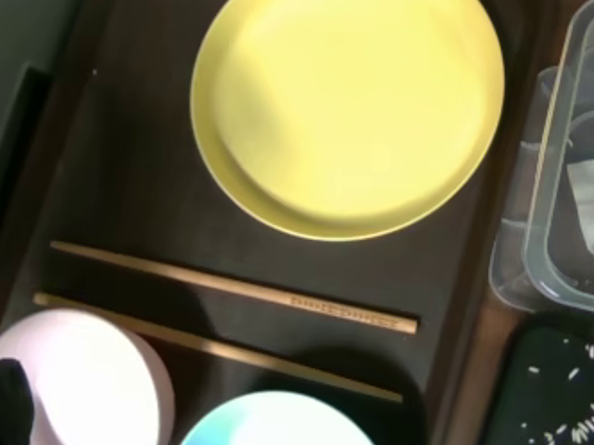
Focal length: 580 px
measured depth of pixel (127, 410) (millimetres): 346
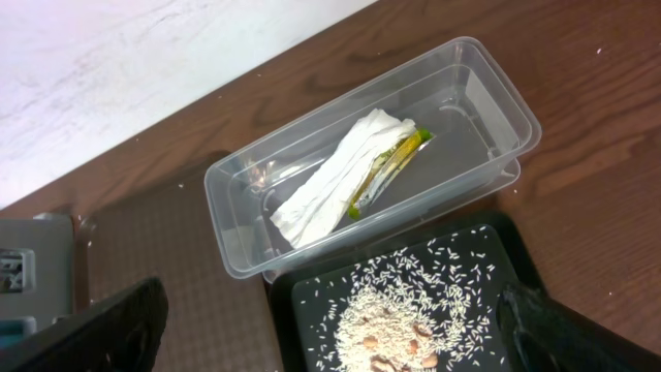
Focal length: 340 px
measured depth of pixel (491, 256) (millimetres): 356
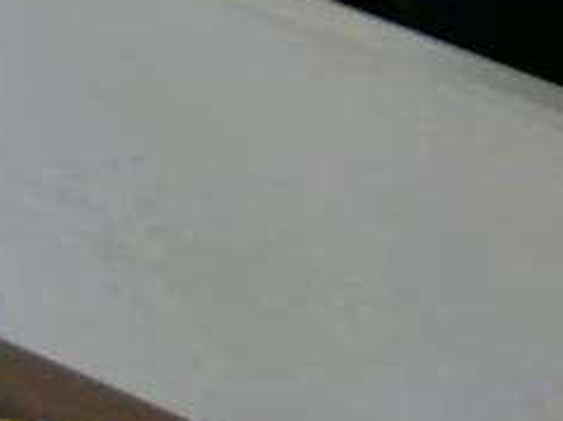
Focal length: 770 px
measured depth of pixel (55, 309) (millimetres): 686
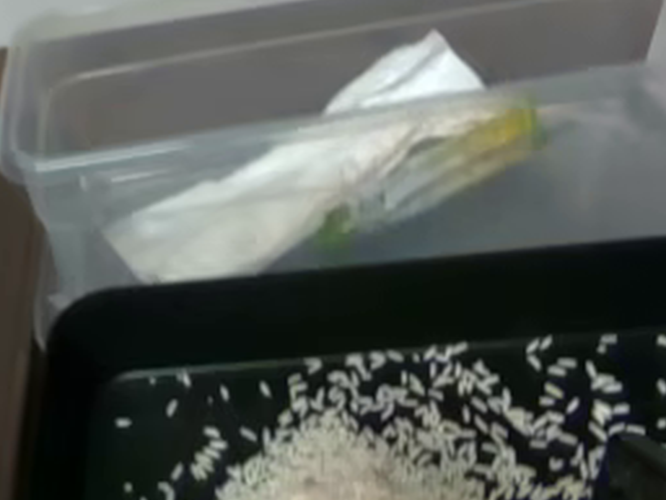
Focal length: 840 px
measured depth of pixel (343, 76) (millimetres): 436
